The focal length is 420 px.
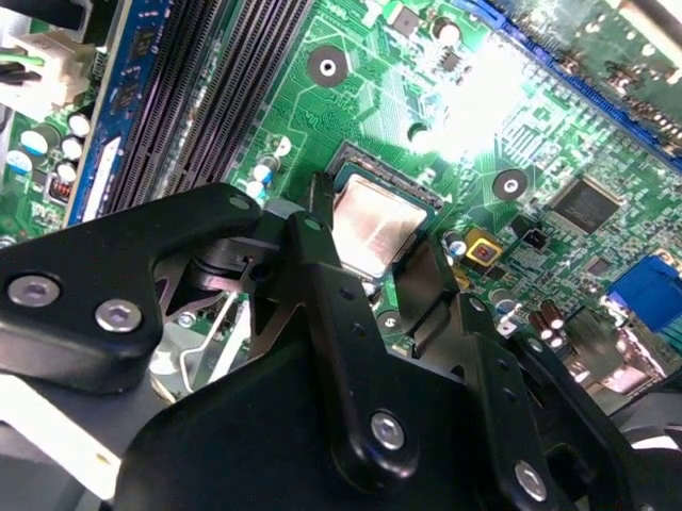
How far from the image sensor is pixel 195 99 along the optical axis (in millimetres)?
131

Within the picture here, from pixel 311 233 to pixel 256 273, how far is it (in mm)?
19

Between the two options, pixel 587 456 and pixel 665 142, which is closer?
pixel 587 456

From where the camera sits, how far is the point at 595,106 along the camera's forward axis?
0.13 m

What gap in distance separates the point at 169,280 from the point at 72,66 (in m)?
0.07

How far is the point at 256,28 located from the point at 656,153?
0.13m

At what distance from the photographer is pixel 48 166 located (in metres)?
0.14

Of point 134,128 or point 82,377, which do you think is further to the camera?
point 134,128

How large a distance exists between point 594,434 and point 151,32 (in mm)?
148

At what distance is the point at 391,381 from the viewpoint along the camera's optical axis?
0.07 m

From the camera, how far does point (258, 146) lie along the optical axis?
0.464ft

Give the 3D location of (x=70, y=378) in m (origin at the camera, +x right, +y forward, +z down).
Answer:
(-0.040, 0.062, 0.019)

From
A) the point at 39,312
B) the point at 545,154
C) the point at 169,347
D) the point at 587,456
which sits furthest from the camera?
the point at 169,347

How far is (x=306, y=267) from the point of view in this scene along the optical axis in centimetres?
9.6

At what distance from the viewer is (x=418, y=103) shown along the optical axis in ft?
0.44

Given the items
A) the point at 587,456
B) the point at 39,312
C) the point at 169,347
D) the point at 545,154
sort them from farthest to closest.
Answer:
the point at 169,347 → the point at 545,154 → the point at 587,456 → the point at 39,312

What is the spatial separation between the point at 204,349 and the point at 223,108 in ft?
0.34

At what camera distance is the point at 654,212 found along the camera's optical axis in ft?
0.51

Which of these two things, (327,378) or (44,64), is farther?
(44,64)

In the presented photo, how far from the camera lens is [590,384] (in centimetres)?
18.7

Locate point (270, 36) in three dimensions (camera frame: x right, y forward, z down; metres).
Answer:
(-0.020, 0.121, -0.062)

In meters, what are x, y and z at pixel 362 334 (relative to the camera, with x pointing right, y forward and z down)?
(0.005, 0.083, 0.016)

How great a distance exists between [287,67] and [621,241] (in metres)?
0.14
